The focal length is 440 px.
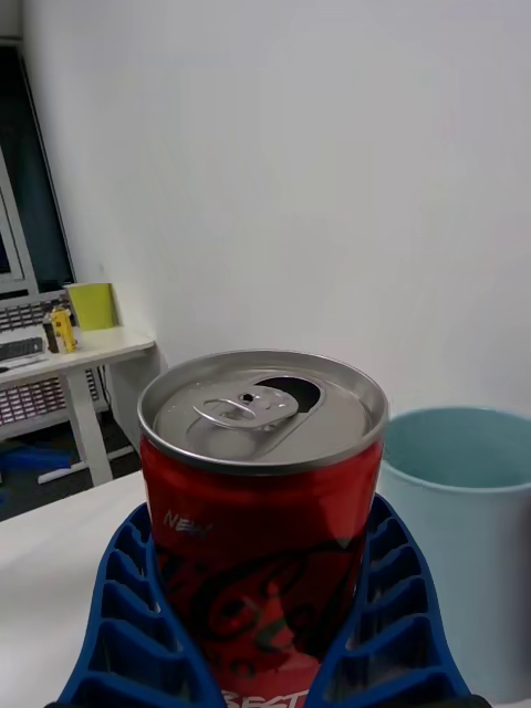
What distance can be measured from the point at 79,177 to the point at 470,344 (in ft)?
7.443

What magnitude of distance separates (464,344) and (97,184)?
1855mm

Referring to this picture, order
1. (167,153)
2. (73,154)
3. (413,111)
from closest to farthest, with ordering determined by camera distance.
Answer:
(413,111), (167,153), (73,154)

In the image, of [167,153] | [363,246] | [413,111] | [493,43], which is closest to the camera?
[493,43]

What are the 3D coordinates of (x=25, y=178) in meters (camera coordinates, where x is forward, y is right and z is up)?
(3.210, -1.753, 1.333)

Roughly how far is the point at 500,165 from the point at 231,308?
2.175 feet

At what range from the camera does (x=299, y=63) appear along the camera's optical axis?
1.952 ft

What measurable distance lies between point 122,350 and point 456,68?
1423 millimetres

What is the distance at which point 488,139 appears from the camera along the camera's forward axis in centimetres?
39.5

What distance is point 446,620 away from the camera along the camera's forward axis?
375 millimetres

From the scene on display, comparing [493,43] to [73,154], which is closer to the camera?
[493,43]

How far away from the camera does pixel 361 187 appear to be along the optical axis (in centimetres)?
55.1

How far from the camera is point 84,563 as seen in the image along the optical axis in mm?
644

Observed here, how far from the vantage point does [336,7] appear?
51.3cm

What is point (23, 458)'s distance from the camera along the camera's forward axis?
2.931m

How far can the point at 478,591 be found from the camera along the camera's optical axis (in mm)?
352

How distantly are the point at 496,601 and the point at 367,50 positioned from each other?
571 millimetres

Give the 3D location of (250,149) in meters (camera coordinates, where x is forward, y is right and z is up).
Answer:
(0.757, -0.018, 0.362)

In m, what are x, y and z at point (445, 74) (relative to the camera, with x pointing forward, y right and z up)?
(0.417, 0.179, 0.274)

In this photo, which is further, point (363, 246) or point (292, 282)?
point (292, 282)

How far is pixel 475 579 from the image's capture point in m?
0.349

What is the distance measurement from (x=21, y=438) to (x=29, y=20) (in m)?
2.688

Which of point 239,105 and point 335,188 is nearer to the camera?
point 335,188
